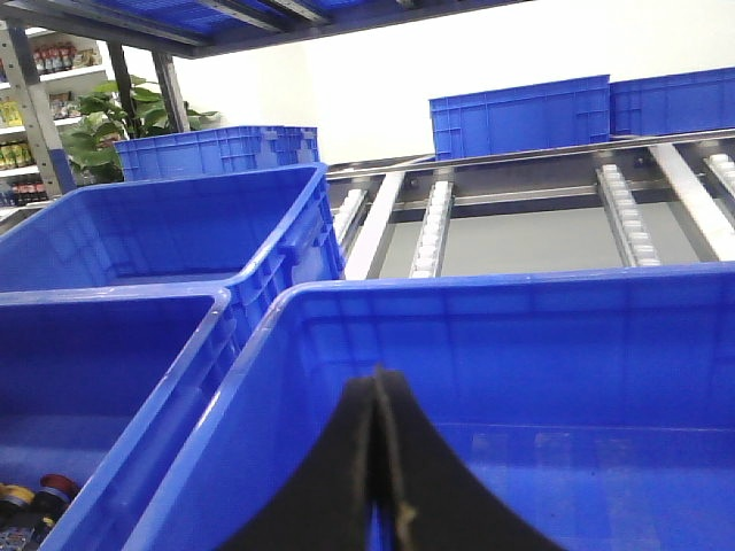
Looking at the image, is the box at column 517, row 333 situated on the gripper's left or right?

right

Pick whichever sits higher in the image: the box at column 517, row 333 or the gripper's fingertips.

the box at column 517, row 333

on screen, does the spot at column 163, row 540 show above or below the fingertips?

below

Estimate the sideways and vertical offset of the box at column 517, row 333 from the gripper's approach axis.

right: 12.2 cm and down: 15.0 cm

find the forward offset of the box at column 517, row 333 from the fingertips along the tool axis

about 32.4 cm

